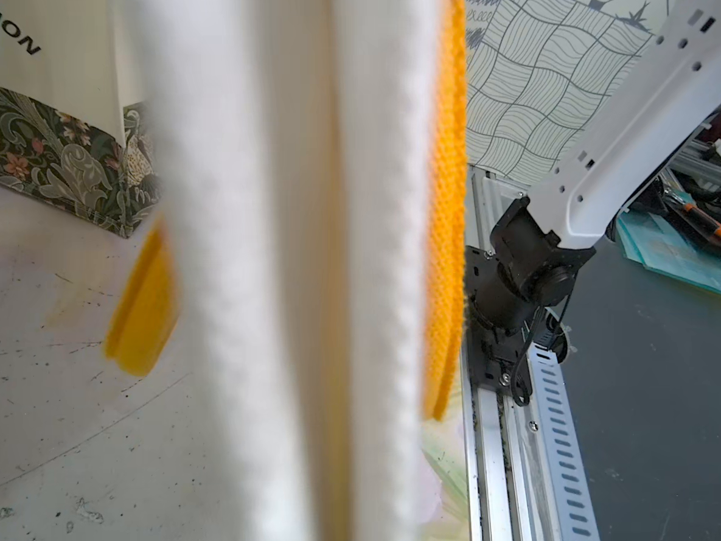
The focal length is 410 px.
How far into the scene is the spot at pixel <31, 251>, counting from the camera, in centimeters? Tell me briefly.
37.3 centimeters.

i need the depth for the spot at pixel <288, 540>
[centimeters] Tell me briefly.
About 5.9 centimeters from the camera.

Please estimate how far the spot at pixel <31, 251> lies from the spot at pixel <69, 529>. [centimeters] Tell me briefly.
That's roughly 23.7 centimeters.

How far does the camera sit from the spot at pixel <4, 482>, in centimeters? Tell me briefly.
Around 26.8 centimeters.

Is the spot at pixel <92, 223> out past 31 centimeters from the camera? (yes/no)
yes

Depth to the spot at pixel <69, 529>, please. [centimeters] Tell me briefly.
The camera is 26.4 centimeters from the spot at pixel <69, 529>.

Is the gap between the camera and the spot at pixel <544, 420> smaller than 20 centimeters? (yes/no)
no

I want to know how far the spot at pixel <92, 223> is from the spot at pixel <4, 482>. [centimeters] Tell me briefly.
Around 23.1 centimeters, point to point.

